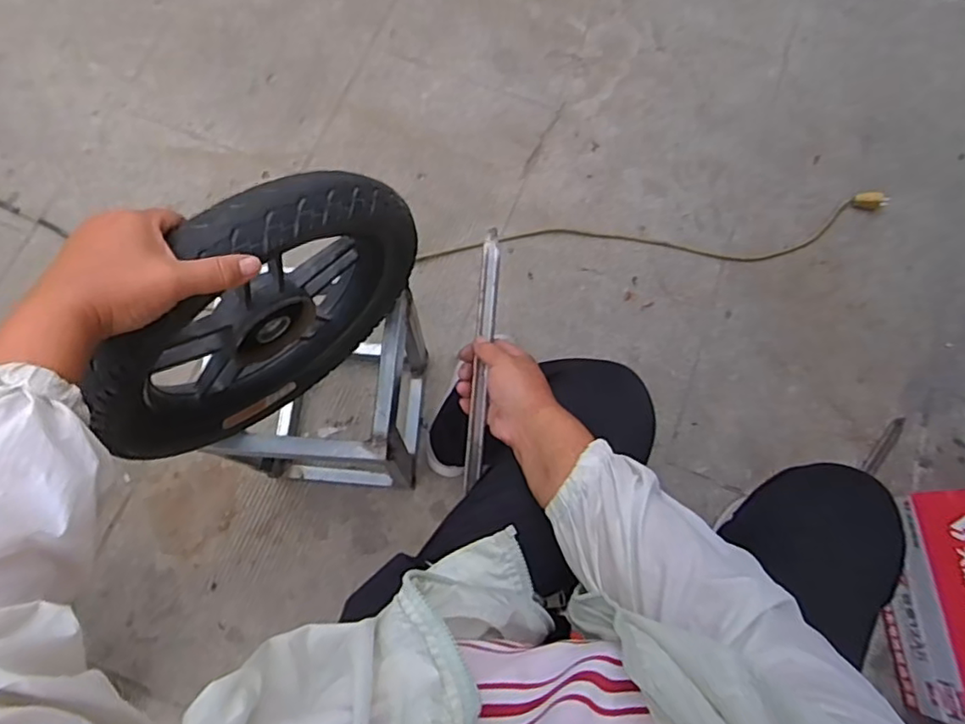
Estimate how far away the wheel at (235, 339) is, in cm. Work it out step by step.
Endpoints: (87, 406), (409, 207)
Actual size ≈ 35.9 cm
Size in the image = √((409 - 87)² + (406 - 207)²) = 379 px
Focal length ≈ 610 px
Depth = focal length · actual size / size in the image = 610 · 35.9 / 379 = 57.8 cm
